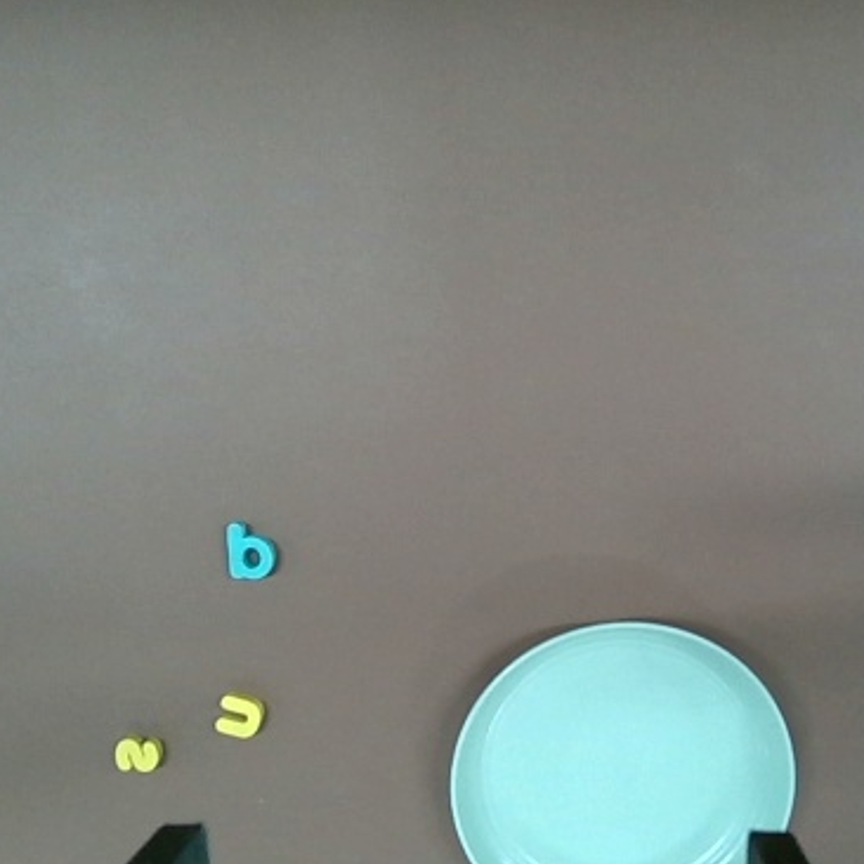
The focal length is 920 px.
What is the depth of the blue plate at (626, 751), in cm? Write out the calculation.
Actual size: about 20.3 cm
Edge pixels: (452, 782), (794, 782)
Size in pixels = 794 - 452 = 342 px
Distance = focal length * actual size / size in pixels = 920 * 20.3 / 342 = 54.6 cm
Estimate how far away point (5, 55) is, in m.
0.468
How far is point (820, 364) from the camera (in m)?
0.508
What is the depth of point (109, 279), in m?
0.490
